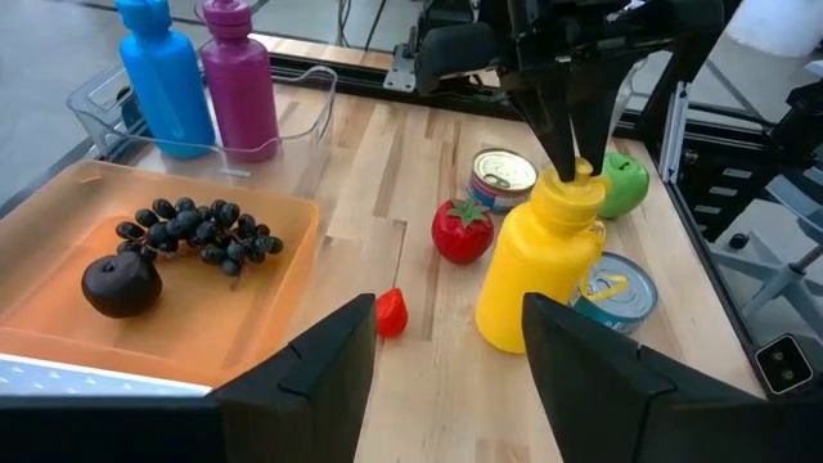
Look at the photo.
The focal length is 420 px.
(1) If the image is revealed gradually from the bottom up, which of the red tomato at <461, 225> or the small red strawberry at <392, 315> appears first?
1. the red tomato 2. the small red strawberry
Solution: 2
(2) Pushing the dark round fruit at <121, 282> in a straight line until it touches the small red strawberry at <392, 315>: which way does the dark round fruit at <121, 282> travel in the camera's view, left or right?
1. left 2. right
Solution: 2
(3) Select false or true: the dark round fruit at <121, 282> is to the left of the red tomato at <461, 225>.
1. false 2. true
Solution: 2
